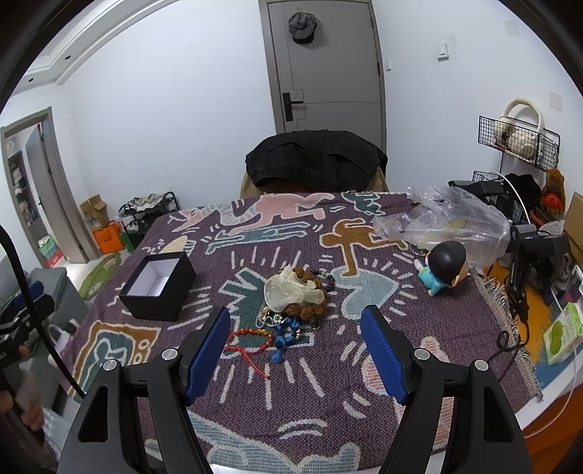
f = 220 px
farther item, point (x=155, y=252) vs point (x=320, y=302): point (x=155, y=252)
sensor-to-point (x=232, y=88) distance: 1.349 m
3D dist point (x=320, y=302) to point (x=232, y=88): 1.765 m
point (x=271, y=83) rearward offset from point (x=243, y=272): 0.929 m
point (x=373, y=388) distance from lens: 0.208 m
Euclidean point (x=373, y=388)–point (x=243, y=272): 0.289 m
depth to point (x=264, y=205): 0.592 m
